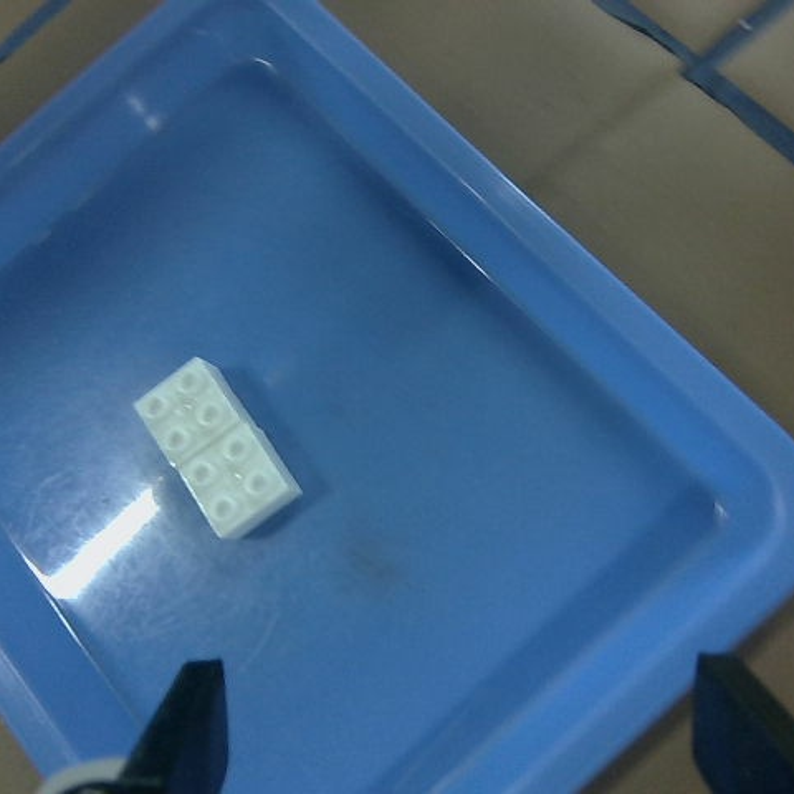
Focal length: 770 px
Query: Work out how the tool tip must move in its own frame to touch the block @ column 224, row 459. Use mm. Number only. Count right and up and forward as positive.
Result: [-82, 20, 148]
